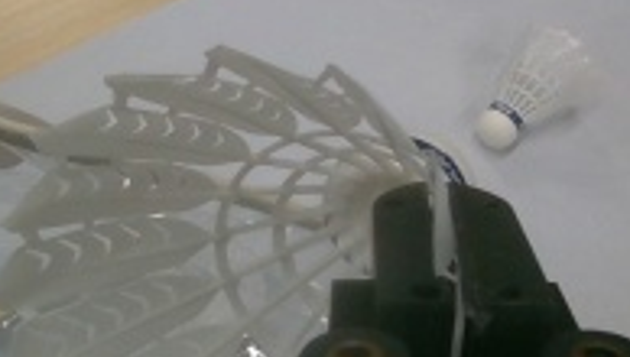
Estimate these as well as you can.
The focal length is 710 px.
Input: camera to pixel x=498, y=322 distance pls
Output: 7.6 centimeters.
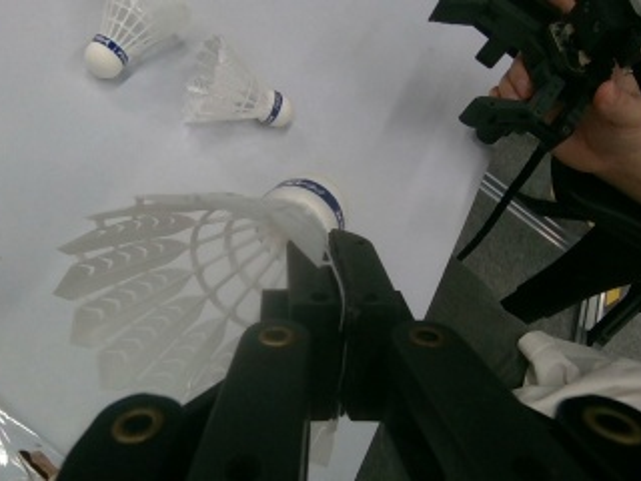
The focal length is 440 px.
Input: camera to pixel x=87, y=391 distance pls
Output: 23.2 centimeters.
